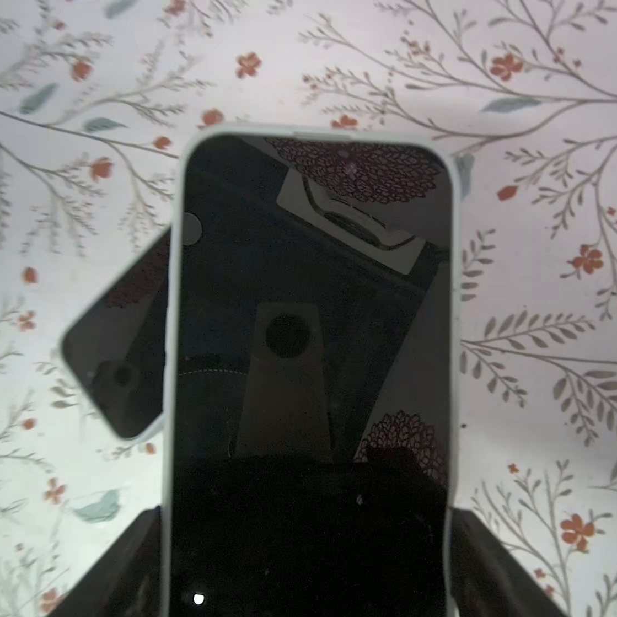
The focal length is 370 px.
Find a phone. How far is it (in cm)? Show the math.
Position in the image: (313, 295)
Opposite edges: (164, 392), (454, 400)
Span in the image = sqrt((454 - 164)^2 + (400 - 392)^2) = 290 px
Real span: about 7.5 cm
Depth = focal length * real span / span in the image = 370 * 7.5 / 290 = 9.6 cm
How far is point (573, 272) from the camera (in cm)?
17.9
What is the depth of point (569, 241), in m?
0.182
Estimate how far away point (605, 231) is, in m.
0.180
